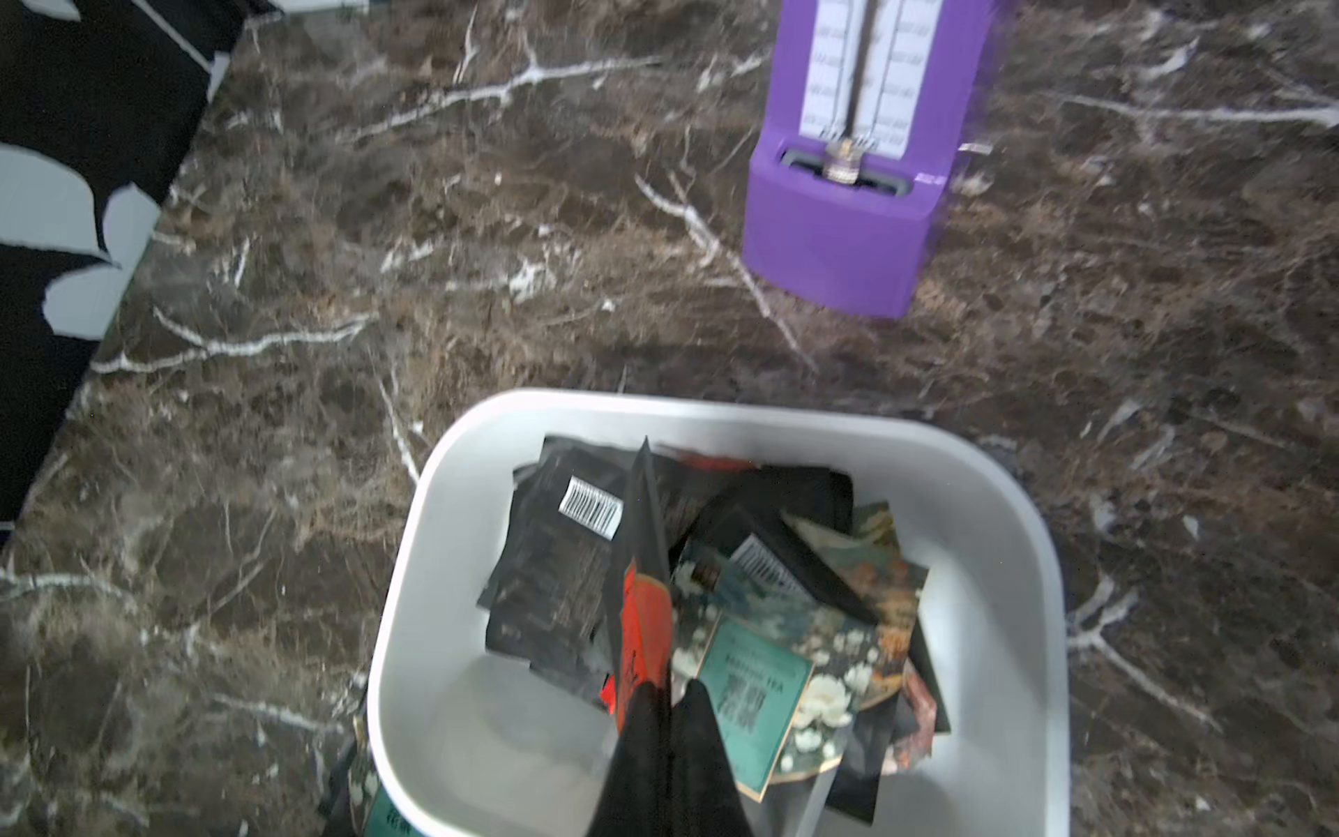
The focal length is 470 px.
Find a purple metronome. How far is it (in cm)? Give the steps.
Pixel: (846, 217)
Opposite edges: (762, 125), (953, 163)
Span in pixels = sqrt((953 - 762)^2 + (163 - 125)^2) = 195 px
Physical span ≈ 7.7 cm
Depth = focal length * physical span / span in pixels = 470 * 7.7 / 195 = 18.6 cm
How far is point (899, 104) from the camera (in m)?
0.168
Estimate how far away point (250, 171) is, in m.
0.408
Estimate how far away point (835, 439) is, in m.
0.180
